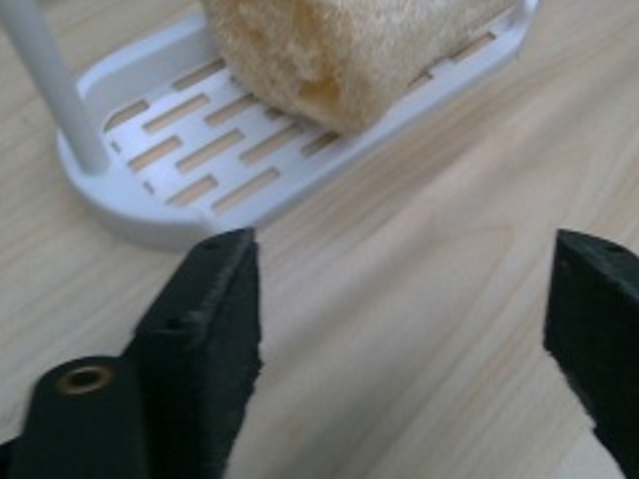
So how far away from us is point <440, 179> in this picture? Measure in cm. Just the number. 17.1
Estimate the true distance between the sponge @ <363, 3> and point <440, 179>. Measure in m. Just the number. 0.060
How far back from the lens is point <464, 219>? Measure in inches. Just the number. 6.5
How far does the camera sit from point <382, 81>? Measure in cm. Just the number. 14.4
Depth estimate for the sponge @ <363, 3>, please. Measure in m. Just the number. 0.131
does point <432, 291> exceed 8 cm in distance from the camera Yep
